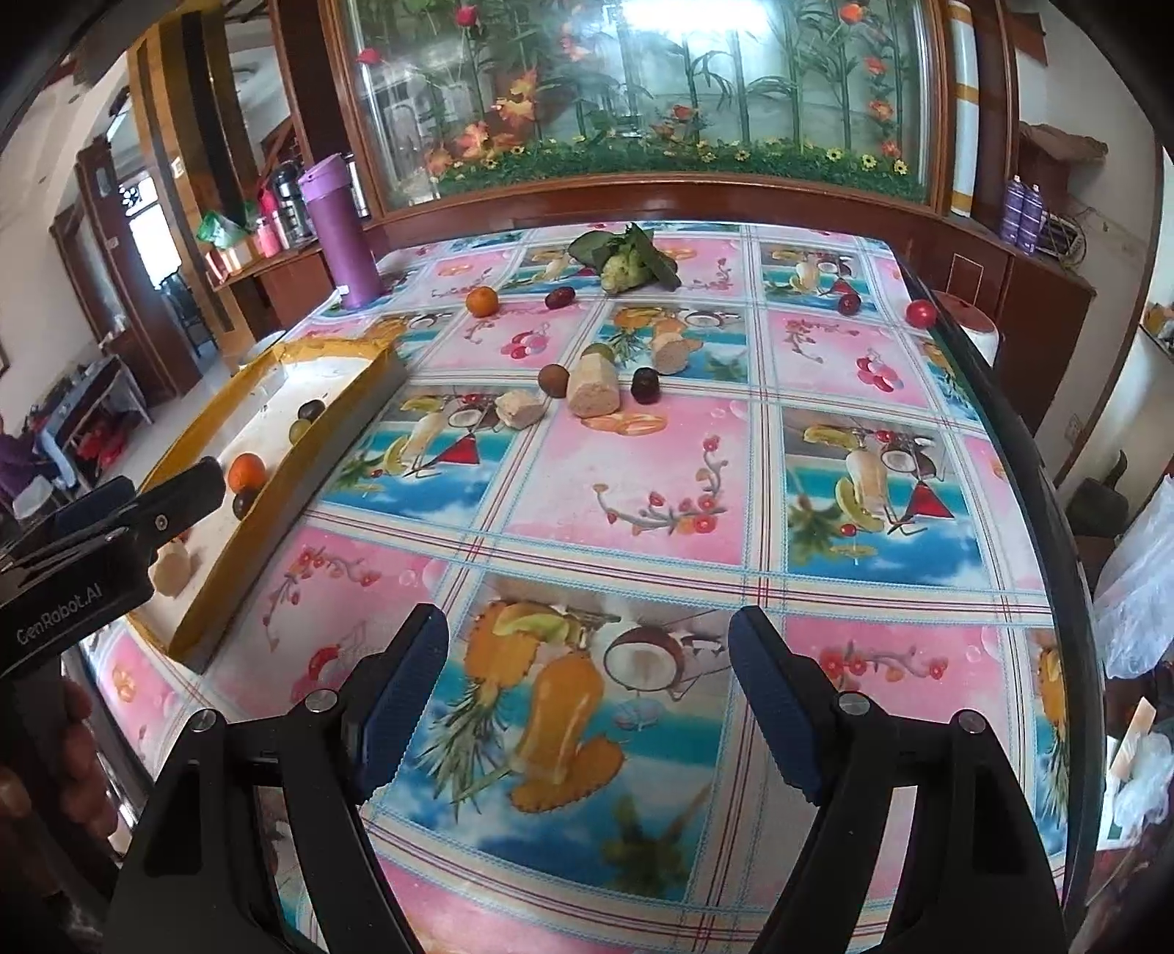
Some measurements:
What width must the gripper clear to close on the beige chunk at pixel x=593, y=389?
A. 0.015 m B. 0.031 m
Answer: B
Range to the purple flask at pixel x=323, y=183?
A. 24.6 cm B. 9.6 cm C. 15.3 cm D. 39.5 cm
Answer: D
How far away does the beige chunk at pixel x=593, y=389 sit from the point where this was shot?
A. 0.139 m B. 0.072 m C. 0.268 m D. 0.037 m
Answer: C
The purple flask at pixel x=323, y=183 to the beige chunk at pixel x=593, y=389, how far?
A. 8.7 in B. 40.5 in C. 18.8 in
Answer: C
